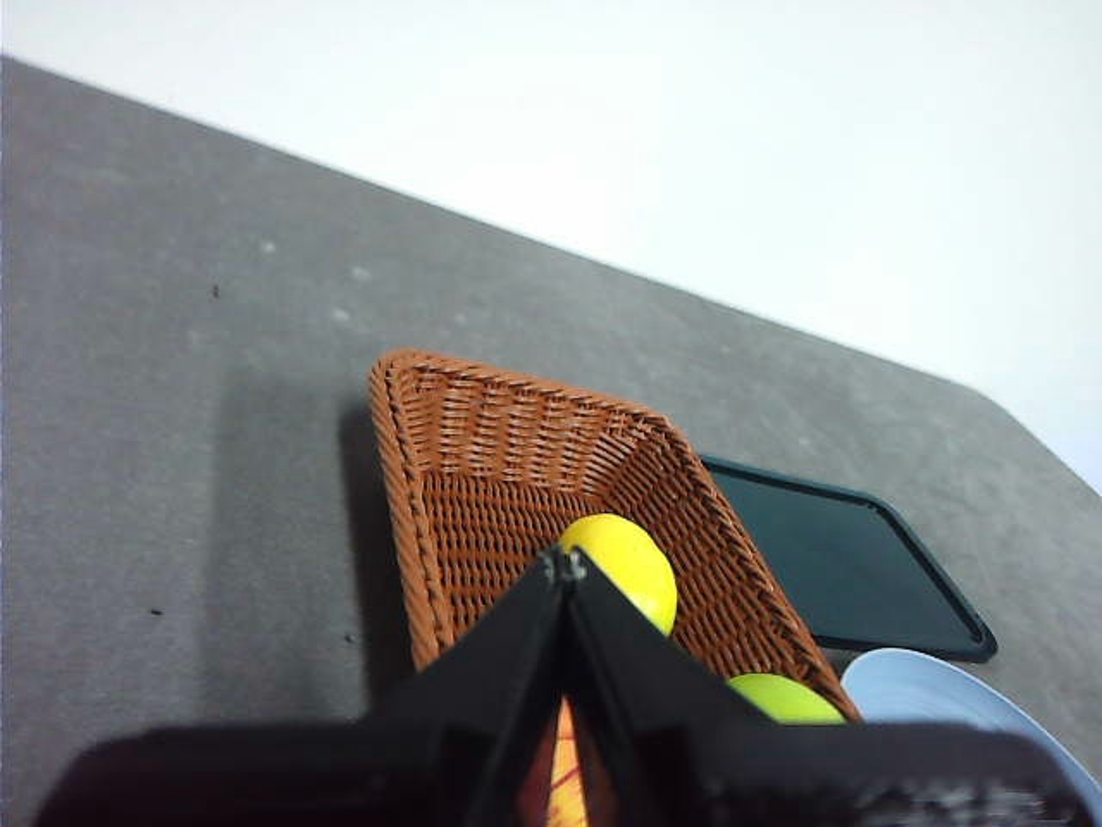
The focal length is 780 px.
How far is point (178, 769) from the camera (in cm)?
5.3
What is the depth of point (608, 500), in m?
0.469
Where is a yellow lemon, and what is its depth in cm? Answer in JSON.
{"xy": [625, 552], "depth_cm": 34.7}
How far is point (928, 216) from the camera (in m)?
0.928
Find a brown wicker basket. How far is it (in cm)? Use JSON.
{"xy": [500, 455], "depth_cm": 43.9}
